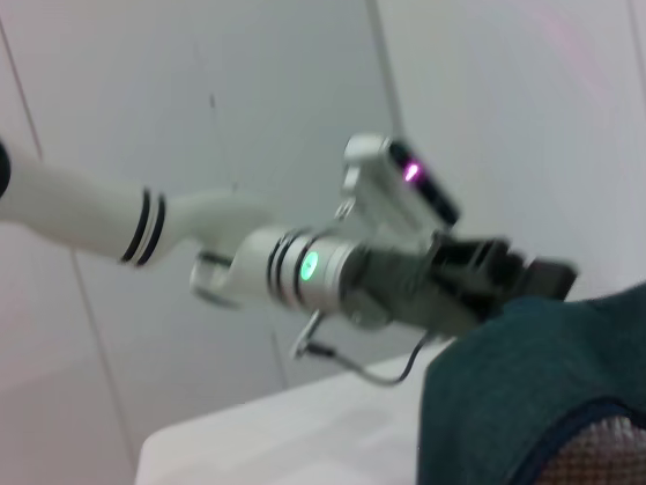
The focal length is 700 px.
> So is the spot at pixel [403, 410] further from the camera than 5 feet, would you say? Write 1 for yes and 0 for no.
0
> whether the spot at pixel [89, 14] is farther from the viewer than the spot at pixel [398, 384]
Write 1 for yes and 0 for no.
1
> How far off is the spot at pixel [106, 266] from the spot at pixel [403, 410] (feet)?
Somewhere around 3.2 feet.
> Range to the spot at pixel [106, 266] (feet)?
I'd estimate 4.9 feet.
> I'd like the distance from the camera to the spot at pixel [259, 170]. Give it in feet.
4.8 feet.
